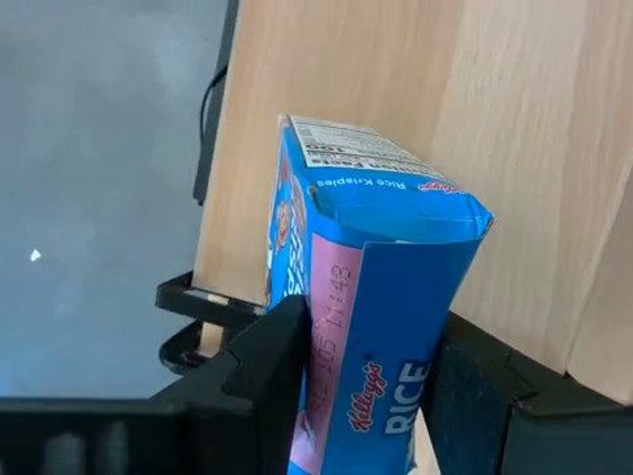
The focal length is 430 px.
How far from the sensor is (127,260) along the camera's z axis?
1.40 m

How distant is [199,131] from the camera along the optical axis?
4.245ft

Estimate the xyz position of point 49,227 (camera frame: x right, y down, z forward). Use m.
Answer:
(-0.907, -0.033, 1.451)

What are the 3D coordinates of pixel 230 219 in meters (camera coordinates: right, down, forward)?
(-0.045, -0.009, 0.226)

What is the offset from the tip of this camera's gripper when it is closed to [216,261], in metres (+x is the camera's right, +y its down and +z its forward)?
(-0.065, -0.007, 0.121)

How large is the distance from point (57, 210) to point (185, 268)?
0.50m

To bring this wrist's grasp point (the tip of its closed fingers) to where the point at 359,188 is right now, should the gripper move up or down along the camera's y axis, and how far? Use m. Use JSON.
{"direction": "up", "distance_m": 0.029}

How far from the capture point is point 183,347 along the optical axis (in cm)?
40.0

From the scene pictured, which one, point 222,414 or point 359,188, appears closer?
point 222,414

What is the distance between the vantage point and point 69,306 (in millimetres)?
1474

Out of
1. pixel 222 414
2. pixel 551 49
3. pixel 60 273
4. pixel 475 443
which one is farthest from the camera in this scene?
pixel 60 273

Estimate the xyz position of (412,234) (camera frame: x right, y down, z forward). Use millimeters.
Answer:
(16, -1, 70)

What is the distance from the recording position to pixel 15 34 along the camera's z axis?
1.39m

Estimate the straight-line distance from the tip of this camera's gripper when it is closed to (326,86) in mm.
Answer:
137

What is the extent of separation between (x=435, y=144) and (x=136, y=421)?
191 millimetres

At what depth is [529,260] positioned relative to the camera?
0.656 feet

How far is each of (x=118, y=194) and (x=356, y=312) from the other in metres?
1.47

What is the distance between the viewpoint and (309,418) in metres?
0.09

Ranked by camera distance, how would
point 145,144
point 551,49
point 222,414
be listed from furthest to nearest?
1. point 145,144
2. point 551,49
3. point 222,414

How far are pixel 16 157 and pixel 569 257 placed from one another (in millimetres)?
1707

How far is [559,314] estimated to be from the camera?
20.0cm

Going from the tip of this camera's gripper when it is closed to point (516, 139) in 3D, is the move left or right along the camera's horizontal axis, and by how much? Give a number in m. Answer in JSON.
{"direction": "right", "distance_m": 0.080}

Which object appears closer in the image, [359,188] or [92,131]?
[359,188]

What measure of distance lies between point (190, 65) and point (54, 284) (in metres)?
0.88

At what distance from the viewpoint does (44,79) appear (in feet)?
4.54

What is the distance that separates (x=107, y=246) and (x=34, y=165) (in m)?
0.37

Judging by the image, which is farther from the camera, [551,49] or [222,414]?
[551,49]
